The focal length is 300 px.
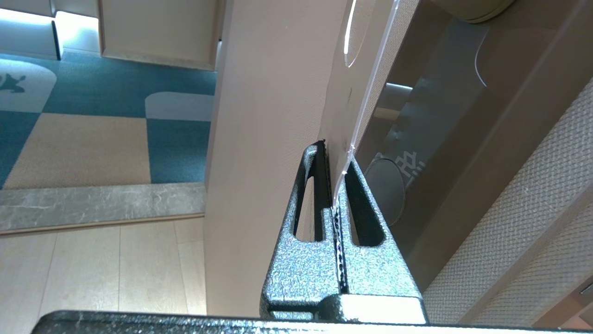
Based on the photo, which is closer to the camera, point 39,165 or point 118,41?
point 39,165

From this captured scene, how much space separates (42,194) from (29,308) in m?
0.50

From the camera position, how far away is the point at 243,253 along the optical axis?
0.60 m

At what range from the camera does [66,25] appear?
227.8 cm

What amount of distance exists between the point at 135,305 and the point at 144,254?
0.657 feet

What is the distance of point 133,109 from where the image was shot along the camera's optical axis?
1.94 meters

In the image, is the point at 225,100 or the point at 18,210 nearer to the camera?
the point at 225,100

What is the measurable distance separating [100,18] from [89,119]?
1.06m

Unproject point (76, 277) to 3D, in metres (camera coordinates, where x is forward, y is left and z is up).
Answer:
(0.987, 0.733, -0.363)

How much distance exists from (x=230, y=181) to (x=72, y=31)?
245.9 cm

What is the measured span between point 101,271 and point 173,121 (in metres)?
1.14

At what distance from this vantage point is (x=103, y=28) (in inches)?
91.91

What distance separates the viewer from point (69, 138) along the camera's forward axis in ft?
5.07

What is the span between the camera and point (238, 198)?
64.4 centimetres

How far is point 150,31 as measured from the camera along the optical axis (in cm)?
249.2

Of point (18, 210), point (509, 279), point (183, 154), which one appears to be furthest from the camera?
point (183, 154)

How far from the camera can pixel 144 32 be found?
8.132 ft

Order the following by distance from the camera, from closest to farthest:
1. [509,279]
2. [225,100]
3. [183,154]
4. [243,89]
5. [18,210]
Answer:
[509,279] < [243,89] < [225,100] < [18,210] < [183,154]

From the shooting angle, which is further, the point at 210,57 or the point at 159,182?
the point at 210,57

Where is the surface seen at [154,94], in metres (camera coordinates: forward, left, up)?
(2.180, 1.048, 0.529)

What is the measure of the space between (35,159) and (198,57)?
1.74m

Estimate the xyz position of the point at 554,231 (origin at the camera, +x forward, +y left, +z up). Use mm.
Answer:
(111, -94, -24)

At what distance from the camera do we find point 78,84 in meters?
2.00
